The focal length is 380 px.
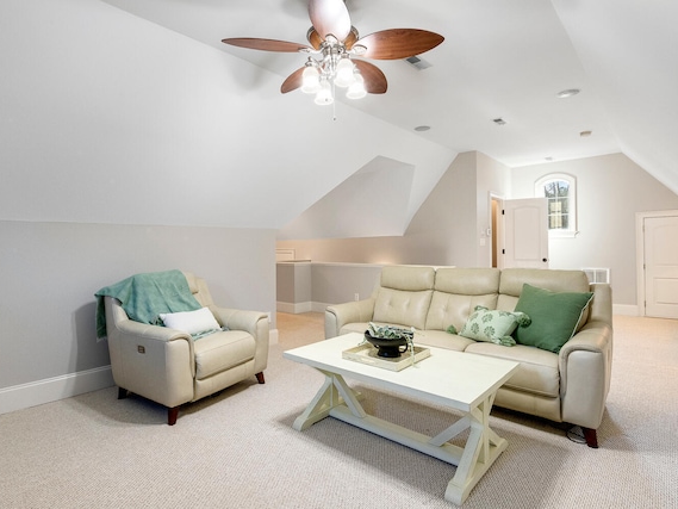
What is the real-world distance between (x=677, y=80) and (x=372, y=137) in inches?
113

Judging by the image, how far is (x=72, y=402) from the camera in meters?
2.88

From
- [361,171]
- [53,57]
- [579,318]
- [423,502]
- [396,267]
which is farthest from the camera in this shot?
[361,171]

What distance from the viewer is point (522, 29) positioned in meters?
2.55

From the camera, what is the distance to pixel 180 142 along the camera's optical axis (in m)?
3.07

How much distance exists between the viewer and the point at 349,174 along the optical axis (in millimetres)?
4719

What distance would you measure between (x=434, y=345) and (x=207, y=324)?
5.92 feet

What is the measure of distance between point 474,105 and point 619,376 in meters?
2.83

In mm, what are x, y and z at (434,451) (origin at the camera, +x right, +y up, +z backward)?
(518, -1074, -2122)

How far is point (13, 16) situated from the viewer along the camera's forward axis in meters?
1.96

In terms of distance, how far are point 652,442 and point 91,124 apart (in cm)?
408

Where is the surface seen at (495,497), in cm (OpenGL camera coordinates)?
(72, -113, -182)

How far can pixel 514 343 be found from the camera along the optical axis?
2.74 meters

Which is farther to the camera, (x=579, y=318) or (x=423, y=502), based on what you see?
(x=579, y=318)

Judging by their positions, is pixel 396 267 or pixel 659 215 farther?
pixel 659 215

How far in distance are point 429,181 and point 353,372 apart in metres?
4.48

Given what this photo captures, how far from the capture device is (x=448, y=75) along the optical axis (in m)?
3.21

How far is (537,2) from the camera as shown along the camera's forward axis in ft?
7.45

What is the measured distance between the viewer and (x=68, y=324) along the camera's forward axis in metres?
3.02

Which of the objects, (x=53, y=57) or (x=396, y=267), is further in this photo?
(x=396, y=267)

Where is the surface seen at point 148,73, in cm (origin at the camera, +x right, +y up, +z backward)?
(-129, 122, -255)

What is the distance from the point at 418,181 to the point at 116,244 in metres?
4.08

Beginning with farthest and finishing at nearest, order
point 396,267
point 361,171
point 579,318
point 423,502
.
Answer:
point 361,171 > point 396,267 > point 579,318 > point 423,502
